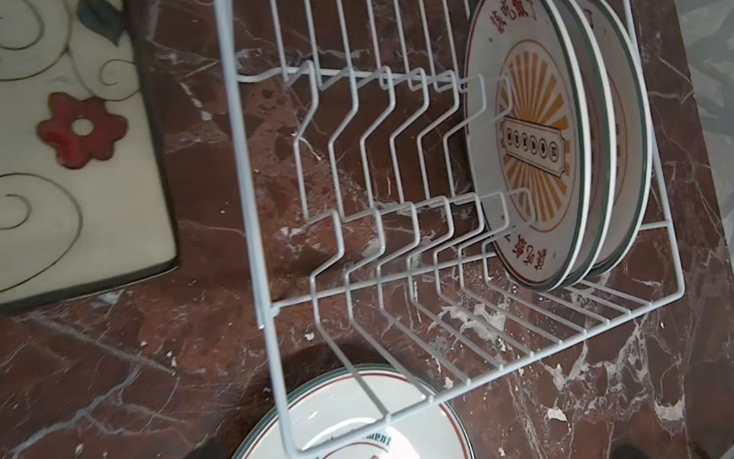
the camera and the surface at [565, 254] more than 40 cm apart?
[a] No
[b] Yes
a

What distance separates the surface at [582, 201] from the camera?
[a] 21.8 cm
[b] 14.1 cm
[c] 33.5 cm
a

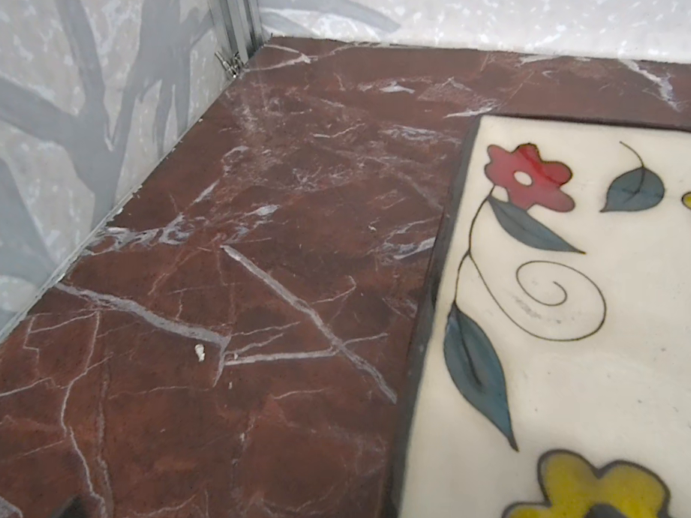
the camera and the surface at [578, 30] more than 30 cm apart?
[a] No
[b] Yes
b

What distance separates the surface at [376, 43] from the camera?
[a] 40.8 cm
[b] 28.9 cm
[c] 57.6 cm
a

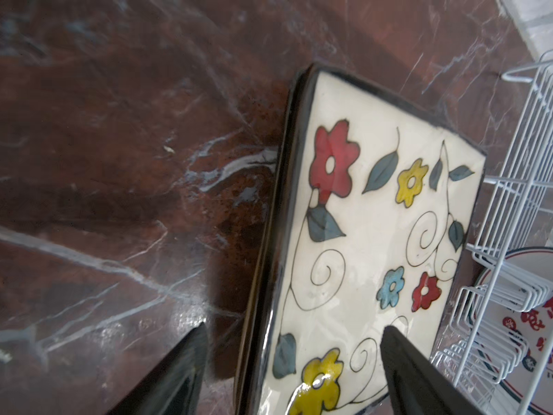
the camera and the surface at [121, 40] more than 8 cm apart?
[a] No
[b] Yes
b

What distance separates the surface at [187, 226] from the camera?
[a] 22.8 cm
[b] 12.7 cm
b

